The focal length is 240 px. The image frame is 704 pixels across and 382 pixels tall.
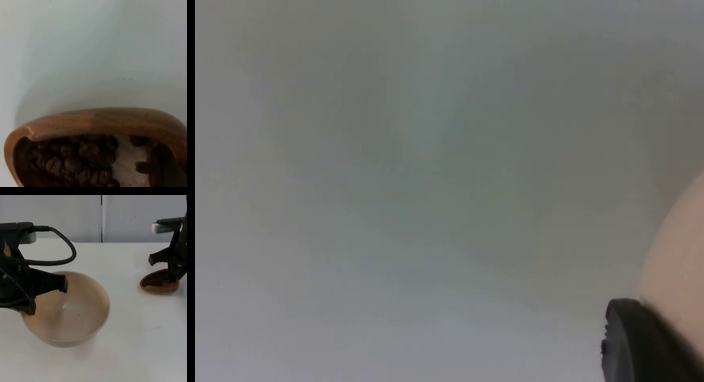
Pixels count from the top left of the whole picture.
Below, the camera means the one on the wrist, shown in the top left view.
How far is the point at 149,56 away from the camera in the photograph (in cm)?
14.4

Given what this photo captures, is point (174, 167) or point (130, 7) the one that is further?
point (130, 7)

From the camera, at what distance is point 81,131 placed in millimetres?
113

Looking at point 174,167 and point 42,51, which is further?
point 42,51

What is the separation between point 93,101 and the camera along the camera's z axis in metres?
0.148

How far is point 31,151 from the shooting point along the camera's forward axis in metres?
0.130

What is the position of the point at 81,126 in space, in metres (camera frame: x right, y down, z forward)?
(-0.006, 0.016, 0.113)

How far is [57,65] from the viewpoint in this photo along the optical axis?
0.475 ft

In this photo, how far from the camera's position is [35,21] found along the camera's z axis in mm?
141

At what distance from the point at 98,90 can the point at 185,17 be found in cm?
6.5

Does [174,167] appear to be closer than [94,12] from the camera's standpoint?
Yes

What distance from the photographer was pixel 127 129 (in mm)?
109

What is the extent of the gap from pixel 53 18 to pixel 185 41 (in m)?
0.079

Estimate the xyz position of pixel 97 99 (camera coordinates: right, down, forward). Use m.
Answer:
(0.003, 0.004, 0.148)

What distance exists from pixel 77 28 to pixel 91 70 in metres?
0.026

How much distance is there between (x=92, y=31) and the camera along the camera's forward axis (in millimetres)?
142

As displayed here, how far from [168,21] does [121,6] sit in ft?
0.093

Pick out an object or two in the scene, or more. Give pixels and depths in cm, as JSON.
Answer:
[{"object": "cup", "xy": [111, 120], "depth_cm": 11.1}]
